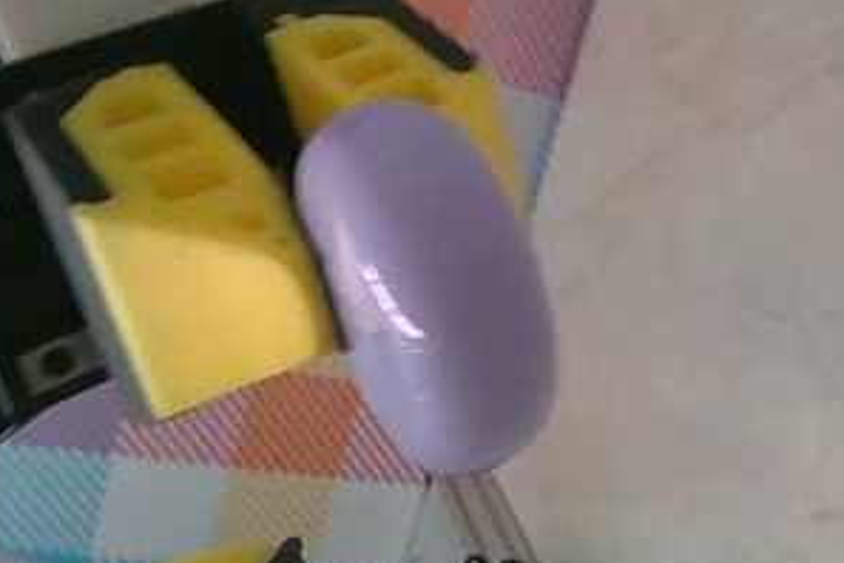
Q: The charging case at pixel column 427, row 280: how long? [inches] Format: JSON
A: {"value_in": 1.9}
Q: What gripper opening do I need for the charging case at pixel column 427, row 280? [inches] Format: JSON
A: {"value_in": 1.0}
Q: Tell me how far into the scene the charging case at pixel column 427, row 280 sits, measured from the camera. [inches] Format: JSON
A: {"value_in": 5.2}
